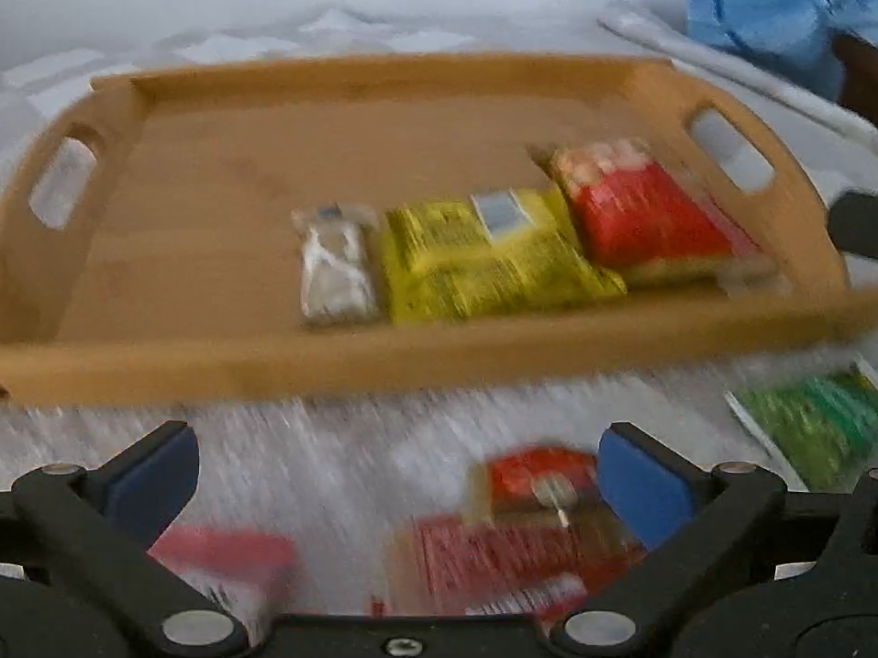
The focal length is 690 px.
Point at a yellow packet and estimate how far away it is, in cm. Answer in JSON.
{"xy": [501, 250], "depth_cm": 25.2}
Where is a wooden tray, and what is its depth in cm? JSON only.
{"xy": [165, 292], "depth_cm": 26.1}
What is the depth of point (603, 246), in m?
0.25
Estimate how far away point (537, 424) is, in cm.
22.1
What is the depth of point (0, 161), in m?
0.37
